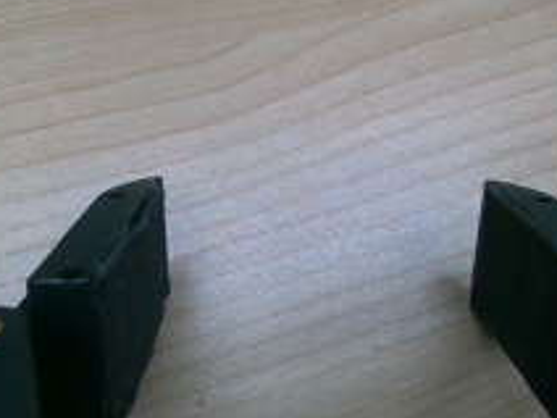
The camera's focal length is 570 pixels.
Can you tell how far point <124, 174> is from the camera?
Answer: ~12.1cm
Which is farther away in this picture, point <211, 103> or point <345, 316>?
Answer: Point <211, 103>
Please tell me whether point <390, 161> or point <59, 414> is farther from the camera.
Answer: Point <390, 161>
